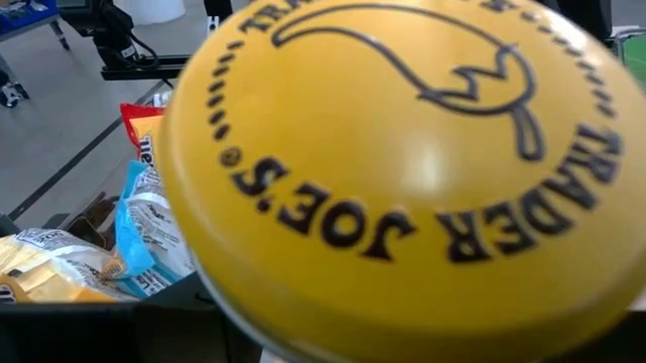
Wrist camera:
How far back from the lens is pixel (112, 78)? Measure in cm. Pixel (112, 78) sits about 66.9 cm away.
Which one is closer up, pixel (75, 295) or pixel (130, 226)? Looks like pixel (75, 295).
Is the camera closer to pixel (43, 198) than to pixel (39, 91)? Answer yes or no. yes
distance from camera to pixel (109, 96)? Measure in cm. It's 271.1 cm away.
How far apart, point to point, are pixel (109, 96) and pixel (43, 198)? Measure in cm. Approximately 117.2 cm.
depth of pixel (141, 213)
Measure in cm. 19.2 cm, roughly.
